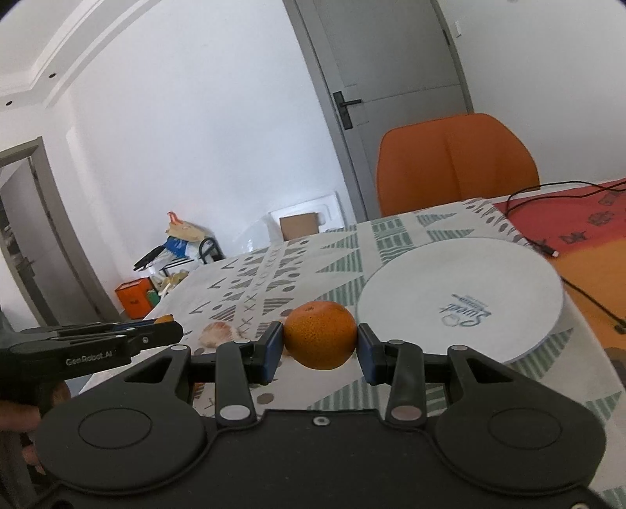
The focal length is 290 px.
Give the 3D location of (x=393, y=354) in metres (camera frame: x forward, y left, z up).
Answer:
(0.099, -0.026, -0.034)

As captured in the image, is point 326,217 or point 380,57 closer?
point 380,57

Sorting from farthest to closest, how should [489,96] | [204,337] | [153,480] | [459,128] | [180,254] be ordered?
[180,254]
[489,96]
[459,128]
[204,337]
[153,480]

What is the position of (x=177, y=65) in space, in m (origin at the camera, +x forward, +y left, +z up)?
(1.498, 0.989, 1.323)

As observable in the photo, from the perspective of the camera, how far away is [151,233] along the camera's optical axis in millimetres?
2091

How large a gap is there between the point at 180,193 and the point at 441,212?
1921 mm

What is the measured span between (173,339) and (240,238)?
1713 millimetres

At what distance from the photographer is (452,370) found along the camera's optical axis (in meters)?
0.078

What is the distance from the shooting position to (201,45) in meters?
1.423

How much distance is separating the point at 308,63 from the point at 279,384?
5.625 ft

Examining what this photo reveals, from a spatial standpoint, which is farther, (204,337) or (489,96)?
(489,96)

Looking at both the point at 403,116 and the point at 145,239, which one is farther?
the point at 145,239

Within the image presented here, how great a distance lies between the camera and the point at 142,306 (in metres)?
2.240

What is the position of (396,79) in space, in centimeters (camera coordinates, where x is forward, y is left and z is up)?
(141.8, -43.0, 103.3)

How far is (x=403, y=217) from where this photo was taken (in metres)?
0.548

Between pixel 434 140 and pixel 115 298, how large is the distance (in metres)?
2.928

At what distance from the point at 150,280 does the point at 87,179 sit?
1.175 m

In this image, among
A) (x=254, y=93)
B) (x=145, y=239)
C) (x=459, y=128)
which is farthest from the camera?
(x=145, y=239)

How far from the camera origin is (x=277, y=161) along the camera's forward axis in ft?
5.722

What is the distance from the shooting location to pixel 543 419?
0.141 ft

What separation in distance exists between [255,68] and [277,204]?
90.5 cm

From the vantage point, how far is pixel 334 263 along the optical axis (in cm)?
46.5

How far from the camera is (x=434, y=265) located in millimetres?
332
